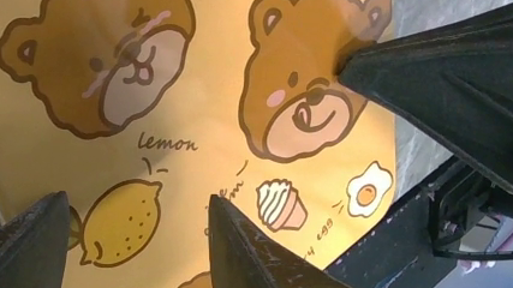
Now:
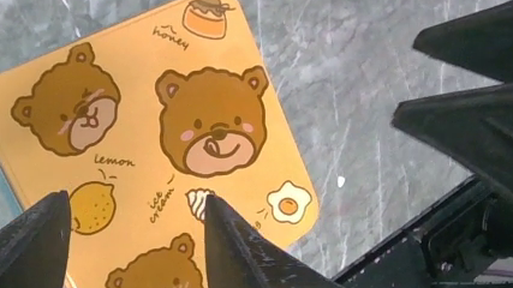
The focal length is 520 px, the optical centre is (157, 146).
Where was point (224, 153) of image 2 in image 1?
[314, 124]
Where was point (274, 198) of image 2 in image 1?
[355, 186]
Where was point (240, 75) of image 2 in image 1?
[362, 1]
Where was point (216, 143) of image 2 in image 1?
[309, 110]
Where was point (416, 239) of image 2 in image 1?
[428, 195]
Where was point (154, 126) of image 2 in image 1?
[235, 83]
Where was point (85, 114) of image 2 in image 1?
[134, 59]
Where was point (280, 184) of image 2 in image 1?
[366, 166]
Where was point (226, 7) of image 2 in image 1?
out of view
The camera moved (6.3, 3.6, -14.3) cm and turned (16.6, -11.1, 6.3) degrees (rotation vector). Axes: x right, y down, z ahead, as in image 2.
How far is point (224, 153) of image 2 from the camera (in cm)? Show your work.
Same point in image 1: (314, 124)
Lens distortion: small
Corrected for the turn = (314, 124) rotated by (-16.6, 11.1, -6.3) degrees = (444, 257)
Shift in x = 444 − 224 = 220 px
Pixels from centre = 444 − 157 = 287 px
Depth = (focal length × move right − pixels from centre × move ahead) ÷ shift = (520 × 6.3 − 287 × (-14.3)) ÷ 220 = (3276 − (-4104.1)) ÷ 220 = 7380.1 ÷ 220 = 33.5 cm
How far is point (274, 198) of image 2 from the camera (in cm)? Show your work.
Same point in image 1: (355, 186)
Lens distortion: small
Corrected for the turn = (355, 186) rotated by (-16.6, 11.1, -6.3) degrees = (513, 326)
Shift in x = 513 − 274 = 239 px
Pixels from centre = 513 − 157 = 356 px
Depth = (focal length × move right − pixels from centre × move ahead) ÷ shift = (520 × 6.3 − 356 × (-14.3)) ÷ 239 = (3276 − (-5090.8)) ÷ 239 = 8366.8 ÷ 239 = 35.0 cm
